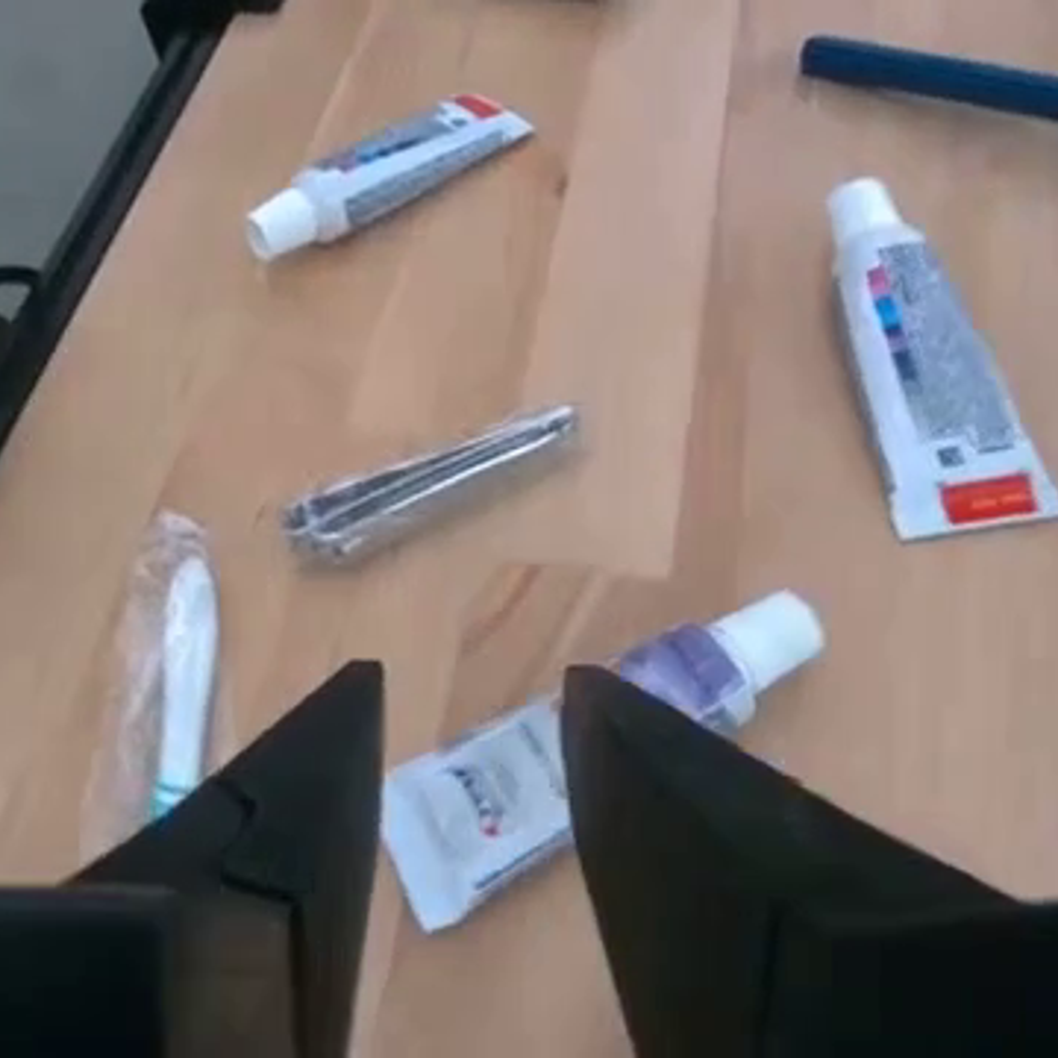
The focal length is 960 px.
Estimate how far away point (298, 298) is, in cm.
29.4
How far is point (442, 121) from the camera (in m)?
0.32
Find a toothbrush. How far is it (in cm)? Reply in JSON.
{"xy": [189, 633], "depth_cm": 23.6}
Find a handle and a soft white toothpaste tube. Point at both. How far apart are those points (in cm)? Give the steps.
Handle: pixel (841, 60), depth ≈ 30.2 cm
Soft white toothpaste tube: pixel (371, 177), depth ≈ 29.6 cm
Difference in the image plane ≈ 15.5 cm
Depth difference = 30.2 - 29.6 = 0.6 cm
Straight-line distance = √(difference in the image plane² + depth difference²) = √(15.5² + 0.6²) = 15.5 cm
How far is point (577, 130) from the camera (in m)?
0.31
